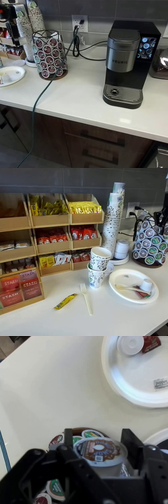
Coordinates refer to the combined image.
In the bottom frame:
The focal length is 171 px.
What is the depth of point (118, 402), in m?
0.39
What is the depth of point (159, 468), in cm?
9.4
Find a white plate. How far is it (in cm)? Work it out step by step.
Position in the image: (139, 373)
Edges: (157, 347), (157, 407)
Size in pixels = 407 − 347 = 60 px
True size ≈ 12.3 cm
Distance = focal length × true size ÷ size in pixels = 171 × 12.3 ÷ 60 = 35.1 cm
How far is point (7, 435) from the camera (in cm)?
44.2
